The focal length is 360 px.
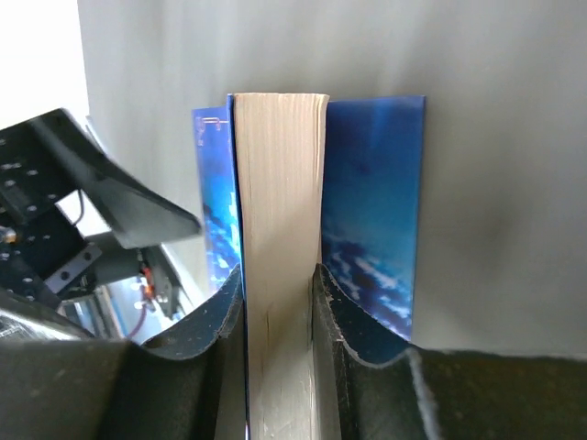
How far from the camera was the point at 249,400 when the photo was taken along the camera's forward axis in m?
0.11

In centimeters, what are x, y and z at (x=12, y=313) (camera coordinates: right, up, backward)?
(-11.6, -3.8, -14.7)

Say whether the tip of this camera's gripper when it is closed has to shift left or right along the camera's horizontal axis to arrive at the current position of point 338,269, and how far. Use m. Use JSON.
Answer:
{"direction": "right", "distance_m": 0.025}

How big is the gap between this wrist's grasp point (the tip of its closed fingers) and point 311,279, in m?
0.03

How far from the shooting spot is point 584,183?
0.316 ft

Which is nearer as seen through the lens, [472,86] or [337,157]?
[472,86]

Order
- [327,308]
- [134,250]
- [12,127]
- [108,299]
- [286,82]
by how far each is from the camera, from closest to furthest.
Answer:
[327,308], [286,82], [12,127], [134,250], [108,299]

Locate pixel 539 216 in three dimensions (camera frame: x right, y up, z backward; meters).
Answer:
(0.074, 0.002, -0.107)

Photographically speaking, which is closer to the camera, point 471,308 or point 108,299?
point 471,308

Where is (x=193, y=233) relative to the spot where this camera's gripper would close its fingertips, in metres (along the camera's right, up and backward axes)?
(-0.059, 0.014, -0.077)

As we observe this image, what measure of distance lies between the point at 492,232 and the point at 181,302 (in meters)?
0.36

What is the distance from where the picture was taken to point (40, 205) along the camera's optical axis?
0.714ft

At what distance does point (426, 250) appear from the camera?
0.462 ft

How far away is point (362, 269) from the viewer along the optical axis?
157mm

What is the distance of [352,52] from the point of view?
0.485 feet

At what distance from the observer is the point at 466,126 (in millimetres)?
118

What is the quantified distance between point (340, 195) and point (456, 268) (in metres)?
0.05

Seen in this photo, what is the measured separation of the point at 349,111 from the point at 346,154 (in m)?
0.02

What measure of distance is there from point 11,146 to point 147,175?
0.20 m

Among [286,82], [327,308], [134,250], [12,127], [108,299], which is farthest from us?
[108,299]

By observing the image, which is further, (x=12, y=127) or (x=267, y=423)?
(x=12, y=127)

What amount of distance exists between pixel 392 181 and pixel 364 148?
0.02 meters

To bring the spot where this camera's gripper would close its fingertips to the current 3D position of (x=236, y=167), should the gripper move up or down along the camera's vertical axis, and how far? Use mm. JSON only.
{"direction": "up", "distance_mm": 36}

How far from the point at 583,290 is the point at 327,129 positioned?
106mm

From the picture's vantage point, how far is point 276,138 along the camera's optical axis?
107 millimetres

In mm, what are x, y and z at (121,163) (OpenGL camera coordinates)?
(-237, 82, -493)

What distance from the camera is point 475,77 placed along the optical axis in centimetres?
11.3
